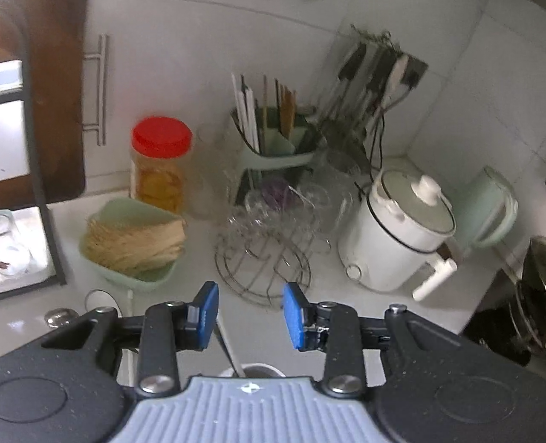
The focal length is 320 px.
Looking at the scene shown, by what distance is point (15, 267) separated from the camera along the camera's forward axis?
13.82 inches

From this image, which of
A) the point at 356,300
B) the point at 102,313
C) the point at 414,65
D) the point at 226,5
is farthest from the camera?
the point at 414,65

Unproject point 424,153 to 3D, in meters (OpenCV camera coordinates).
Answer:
(0.583, -0.255, 1.112)

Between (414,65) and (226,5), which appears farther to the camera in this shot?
(414,65)

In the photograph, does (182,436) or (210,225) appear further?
(210,225)

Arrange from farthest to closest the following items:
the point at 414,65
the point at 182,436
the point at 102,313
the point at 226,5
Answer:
the point at 414,65
the point at 226,5
the point at 102,313
the point at 182,436

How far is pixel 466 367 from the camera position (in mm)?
58

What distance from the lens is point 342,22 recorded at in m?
0.546

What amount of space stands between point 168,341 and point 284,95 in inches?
19.85

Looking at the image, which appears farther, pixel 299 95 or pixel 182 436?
pixel 299 95

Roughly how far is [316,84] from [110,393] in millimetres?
691

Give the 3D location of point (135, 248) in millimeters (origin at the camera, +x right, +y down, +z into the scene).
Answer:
(-189, 38, 414)

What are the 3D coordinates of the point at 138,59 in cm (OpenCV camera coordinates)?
(-19.4, -23.8, 39.7)

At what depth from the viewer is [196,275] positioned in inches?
19.54

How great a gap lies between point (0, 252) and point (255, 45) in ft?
1.738

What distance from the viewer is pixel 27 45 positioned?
17.8cm

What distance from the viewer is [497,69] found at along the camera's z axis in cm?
79.6

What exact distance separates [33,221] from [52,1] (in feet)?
1.131

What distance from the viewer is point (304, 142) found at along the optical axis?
0.630 meters

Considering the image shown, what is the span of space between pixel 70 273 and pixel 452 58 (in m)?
1.210

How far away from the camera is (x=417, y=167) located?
45.29 inches

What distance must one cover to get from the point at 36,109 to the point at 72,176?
0.113 metres

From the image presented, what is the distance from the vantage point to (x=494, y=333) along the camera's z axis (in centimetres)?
62.8
